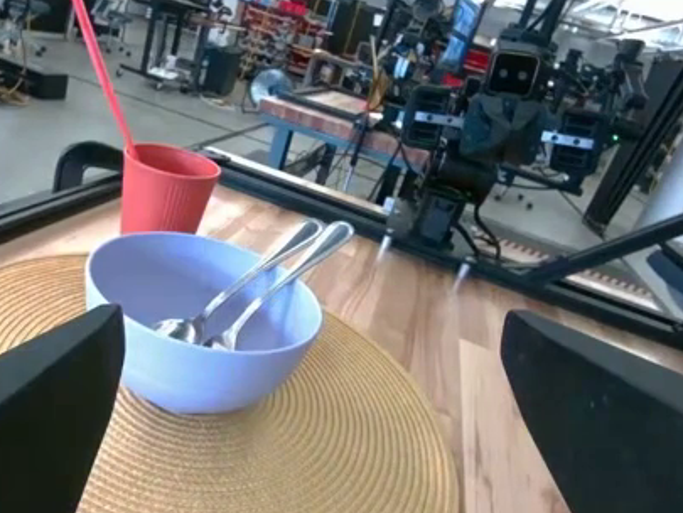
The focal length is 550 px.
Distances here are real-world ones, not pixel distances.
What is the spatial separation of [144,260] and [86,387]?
305 mm

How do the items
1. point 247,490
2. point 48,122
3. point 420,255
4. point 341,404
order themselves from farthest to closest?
point 48,122, point 420,255, point 341,404, point 247,490

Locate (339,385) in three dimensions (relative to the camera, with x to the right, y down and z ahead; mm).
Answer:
(-2, 99, 424)

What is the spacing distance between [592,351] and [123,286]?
0.320 meters

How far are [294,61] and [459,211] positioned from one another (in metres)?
4.122

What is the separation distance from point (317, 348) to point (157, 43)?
4807 mm

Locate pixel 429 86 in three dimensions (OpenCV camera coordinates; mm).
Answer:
(89, -174, 572)

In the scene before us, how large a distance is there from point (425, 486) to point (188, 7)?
4.730 metres

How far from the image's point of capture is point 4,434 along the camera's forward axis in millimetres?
62

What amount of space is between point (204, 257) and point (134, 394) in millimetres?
111

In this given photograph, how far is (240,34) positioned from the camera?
450.3cm

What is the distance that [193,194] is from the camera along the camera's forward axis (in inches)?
17.43

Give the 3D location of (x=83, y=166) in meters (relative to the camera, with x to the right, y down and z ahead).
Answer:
(-0.312, -0.109, 0.626)

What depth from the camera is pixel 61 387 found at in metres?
0.076

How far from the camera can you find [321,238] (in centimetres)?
41.1

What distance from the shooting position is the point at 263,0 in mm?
4429

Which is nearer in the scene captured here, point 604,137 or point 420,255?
point 604,137

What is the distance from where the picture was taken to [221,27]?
14.688 ft

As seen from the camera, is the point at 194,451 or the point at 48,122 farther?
the point at 48,122

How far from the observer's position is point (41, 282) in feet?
1.333

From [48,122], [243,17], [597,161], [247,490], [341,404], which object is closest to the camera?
[247,490]

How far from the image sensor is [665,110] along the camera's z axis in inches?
155.54

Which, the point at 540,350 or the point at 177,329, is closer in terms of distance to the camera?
the point at 540,350
